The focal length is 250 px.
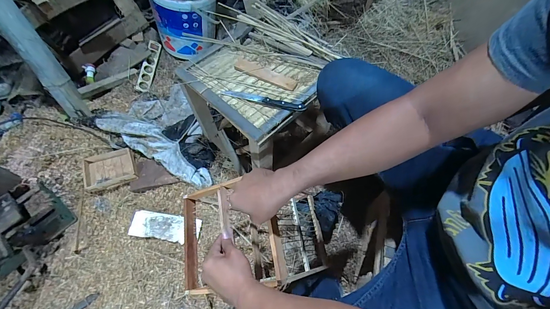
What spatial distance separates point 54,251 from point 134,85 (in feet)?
2.373

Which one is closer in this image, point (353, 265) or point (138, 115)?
point (353, 265)

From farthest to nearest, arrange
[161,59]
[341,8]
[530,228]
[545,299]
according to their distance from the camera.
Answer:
[341,8] > [161,59] > [530,228] > [545,299]

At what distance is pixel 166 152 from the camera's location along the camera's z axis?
0.905 metres

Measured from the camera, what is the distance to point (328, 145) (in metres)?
0.401

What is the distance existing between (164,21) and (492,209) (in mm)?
1235

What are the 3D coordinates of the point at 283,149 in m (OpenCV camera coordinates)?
(0.032, -0.019, 0.956)

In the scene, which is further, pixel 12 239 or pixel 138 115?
pixel 138 115

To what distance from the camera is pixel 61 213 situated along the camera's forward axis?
2.572ft

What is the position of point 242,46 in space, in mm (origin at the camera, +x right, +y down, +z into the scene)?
(-98, -327, 754)

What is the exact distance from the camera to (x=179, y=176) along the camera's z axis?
2.971ft

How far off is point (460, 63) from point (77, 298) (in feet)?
3.669

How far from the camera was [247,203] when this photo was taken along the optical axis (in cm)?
42.7

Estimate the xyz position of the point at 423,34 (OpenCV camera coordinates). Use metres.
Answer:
(0.730, -0.588, 1.223)

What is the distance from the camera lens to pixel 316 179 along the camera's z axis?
39.3 centimetres

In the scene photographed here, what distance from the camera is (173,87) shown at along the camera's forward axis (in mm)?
1117

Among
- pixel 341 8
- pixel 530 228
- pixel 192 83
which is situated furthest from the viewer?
pixel 341 8

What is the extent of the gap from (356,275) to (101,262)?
2.735 feet

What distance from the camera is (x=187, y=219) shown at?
0.586 metres

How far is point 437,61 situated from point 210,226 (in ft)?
4.280

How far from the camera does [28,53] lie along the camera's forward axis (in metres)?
0.805

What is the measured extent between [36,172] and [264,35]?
86.5 cm

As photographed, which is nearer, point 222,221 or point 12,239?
point 222,221
